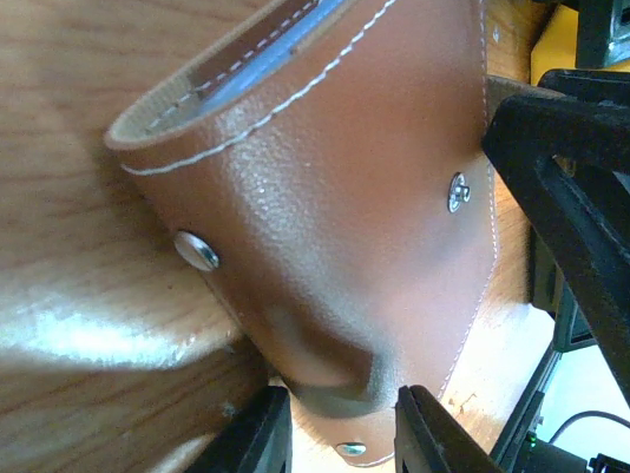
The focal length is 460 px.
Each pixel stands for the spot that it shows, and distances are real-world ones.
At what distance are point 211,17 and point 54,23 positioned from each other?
0.067ft

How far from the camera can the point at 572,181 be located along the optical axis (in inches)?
3.93

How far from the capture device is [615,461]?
0.399 m

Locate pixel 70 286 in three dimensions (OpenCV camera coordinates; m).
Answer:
(-0.029, 0.006, 0.055)

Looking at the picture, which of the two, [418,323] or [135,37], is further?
[418,323]

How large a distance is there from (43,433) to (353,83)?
6.0 cm

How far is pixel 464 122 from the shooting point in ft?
0.337

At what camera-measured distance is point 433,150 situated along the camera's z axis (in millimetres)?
91

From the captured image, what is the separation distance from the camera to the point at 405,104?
7.8cm

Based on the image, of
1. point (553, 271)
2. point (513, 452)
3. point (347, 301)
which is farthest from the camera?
point (513, 452)

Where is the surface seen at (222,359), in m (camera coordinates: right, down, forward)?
(-0.016, 0.021, 0.078)

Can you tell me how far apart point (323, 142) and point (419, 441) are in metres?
0.049

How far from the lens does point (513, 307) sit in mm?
275

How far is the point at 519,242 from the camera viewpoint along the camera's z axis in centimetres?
24.3

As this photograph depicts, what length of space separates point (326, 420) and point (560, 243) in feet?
0.204

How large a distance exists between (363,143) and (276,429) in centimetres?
5.0

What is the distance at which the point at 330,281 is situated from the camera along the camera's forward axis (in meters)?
0.071

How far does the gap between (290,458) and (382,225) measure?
4.7 centimetres

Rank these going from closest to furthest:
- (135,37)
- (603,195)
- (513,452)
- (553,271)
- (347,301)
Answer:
1. (135,37)
2. (347,301)
3. (603,195)
4. (553,271)
5. (513,452)

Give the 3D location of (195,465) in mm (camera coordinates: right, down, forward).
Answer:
(-16, 31, 63)

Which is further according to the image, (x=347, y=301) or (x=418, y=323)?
(x=418, y=323)

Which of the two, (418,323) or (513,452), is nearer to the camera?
(418,323)

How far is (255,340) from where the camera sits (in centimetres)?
7.7
